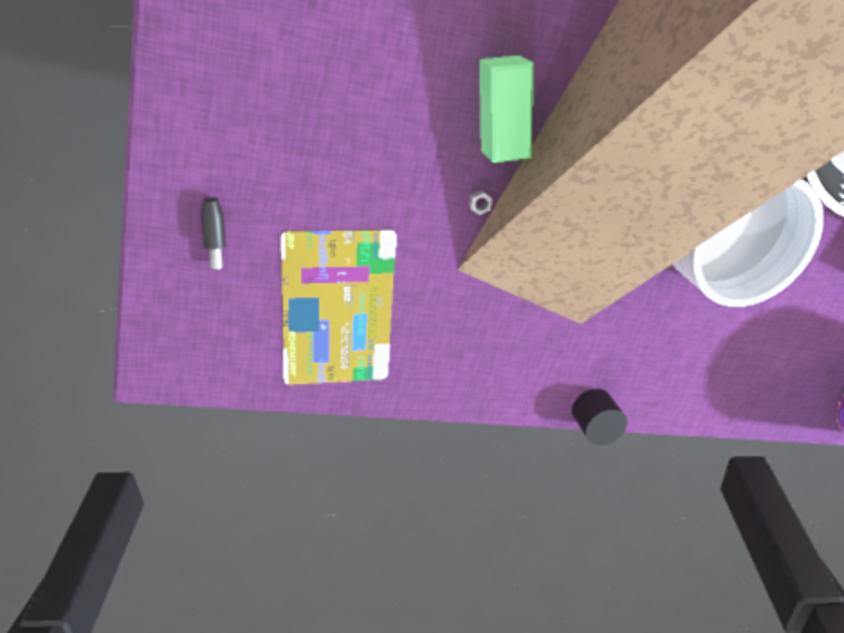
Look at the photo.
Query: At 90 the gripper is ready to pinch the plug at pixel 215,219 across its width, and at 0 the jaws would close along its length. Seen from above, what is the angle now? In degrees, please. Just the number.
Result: 85
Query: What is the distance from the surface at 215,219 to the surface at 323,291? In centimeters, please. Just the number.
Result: 6.4
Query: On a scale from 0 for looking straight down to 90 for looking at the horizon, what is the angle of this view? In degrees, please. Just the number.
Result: 32
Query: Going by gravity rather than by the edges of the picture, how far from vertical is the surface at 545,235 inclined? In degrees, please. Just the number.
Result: 60
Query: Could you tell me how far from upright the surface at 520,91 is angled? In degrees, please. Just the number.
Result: 89
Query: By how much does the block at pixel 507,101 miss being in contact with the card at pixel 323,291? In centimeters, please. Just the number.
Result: 5.6
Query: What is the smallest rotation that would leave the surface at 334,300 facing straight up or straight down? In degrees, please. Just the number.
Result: 0
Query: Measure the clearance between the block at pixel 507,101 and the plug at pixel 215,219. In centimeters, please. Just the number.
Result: 12.0
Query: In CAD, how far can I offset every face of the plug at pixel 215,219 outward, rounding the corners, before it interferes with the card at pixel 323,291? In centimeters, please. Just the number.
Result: 2.5
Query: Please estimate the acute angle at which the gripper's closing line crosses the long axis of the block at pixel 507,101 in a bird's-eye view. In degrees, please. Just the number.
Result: 88
